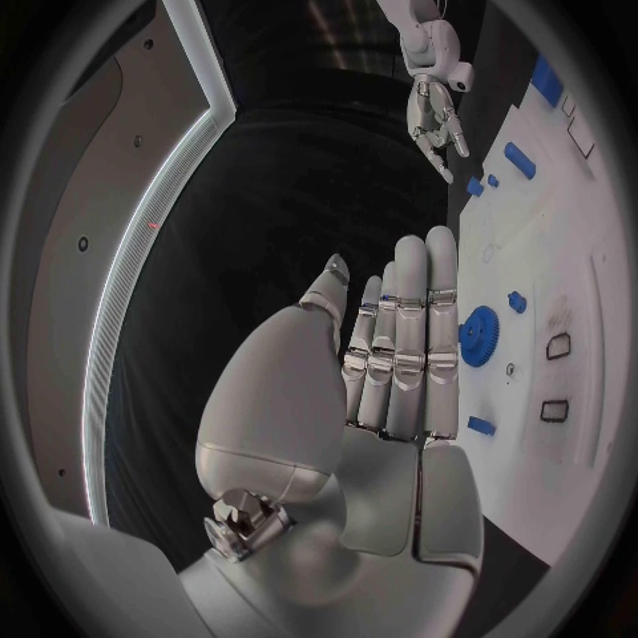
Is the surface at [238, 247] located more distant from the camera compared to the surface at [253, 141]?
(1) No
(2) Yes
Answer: 1
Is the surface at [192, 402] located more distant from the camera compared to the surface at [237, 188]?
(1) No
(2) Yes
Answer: 1
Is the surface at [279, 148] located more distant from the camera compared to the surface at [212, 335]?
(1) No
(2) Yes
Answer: 2
